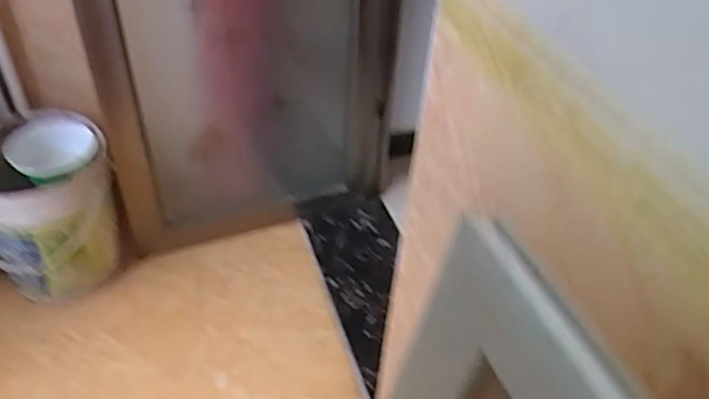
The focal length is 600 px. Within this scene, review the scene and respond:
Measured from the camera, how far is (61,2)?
125.8 cm

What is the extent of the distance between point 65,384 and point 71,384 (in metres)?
0.013

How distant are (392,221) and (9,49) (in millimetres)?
1022

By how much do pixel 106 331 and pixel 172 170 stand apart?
38.5cm

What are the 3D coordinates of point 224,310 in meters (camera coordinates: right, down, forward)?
(-0.304, 0.259, 1.403)

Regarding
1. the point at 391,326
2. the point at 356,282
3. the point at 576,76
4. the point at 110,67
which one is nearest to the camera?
the point at 576,76

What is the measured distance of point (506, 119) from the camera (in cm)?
56.9

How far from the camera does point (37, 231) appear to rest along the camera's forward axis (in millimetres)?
1216

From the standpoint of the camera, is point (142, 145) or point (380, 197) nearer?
point (142, 145)

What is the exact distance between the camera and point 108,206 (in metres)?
1.369

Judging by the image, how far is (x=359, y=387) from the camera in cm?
125.6

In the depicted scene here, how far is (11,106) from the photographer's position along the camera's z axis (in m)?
1.363

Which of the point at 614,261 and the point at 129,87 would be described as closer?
the point at 614,261

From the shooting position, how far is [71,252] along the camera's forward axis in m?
1.271

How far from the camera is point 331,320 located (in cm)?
138.7

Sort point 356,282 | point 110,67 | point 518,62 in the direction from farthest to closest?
point 356,282, point 110,67, point 518,62

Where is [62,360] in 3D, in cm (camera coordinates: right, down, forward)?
(-62.3, 34.4, 128.4)

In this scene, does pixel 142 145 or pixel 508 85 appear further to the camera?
pixel 142 145

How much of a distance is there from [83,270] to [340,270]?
23.49 inches

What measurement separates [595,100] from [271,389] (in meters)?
1.014

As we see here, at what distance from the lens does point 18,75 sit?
1338 mm

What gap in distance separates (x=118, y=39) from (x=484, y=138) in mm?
825

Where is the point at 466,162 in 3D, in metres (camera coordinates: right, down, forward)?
(0.124, -0.040, 0.659)
